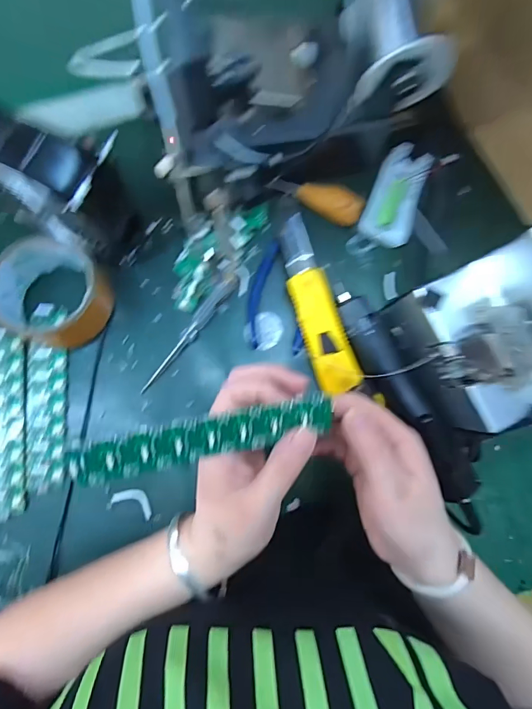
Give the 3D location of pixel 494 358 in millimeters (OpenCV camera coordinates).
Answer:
(166, 3, 292)

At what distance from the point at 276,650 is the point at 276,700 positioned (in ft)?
0.086

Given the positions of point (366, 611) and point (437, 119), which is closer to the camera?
point (366, 611)

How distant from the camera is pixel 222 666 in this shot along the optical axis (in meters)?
0.232

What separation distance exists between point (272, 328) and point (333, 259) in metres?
0.092

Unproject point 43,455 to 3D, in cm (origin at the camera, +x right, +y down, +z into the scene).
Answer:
(-19.7, 8.9, 35.6)

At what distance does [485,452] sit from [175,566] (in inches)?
40.78

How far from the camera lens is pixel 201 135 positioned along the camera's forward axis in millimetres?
229

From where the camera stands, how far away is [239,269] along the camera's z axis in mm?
384

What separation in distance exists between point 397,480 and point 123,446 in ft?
0.562

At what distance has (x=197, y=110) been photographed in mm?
219

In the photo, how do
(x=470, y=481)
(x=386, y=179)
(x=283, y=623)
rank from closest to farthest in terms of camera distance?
(x=283, y=623) → (x=470, y=481) → (x=386, y=179)

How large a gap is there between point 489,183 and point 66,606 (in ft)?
1.745

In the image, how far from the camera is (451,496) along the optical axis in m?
0.350

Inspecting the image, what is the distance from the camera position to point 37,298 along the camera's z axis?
37.9cm

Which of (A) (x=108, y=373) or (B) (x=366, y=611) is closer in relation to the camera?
(B) (x=366, y=611)

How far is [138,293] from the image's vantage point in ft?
1.252

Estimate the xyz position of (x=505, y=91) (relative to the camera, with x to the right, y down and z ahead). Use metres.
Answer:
(0.245, -0.269, 0.409)

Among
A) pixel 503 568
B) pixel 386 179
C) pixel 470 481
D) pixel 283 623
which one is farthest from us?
pixel 503 568

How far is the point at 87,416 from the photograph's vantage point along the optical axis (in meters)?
0.368

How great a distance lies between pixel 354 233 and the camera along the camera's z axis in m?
0.395

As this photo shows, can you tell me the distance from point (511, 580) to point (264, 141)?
4.055ft

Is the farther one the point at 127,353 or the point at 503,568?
the point at 503,568
